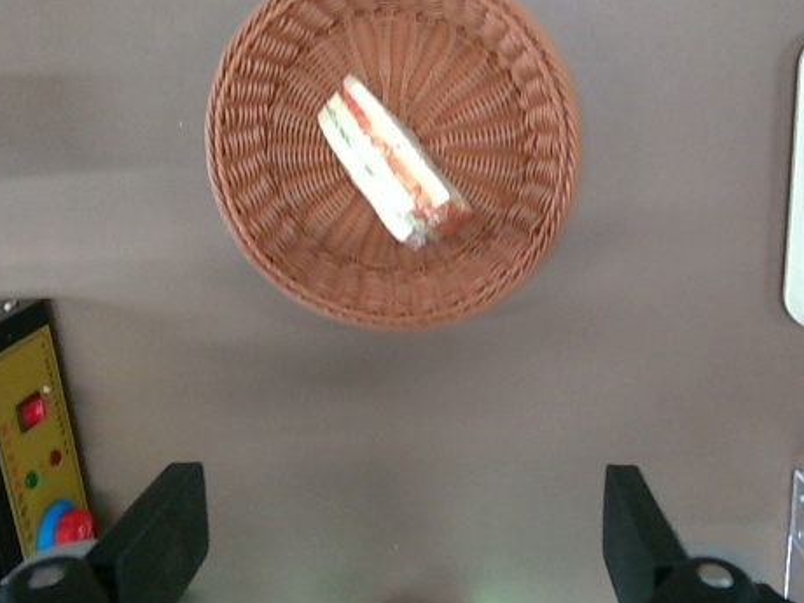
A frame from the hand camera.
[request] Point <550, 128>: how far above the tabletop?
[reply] around 41 millimeters
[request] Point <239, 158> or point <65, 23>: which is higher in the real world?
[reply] point <239, 158>
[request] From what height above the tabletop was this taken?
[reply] around 592 millimeters
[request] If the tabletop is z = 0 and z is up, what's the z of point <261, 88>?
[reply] around 19 millimeters
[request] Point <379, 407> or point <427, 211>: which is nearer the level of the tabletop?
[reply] point <379, 407>
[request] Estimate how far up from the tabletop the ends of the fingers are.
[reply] around 445 millimeters
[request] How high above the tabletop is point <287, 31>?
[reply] around 25 millimeters
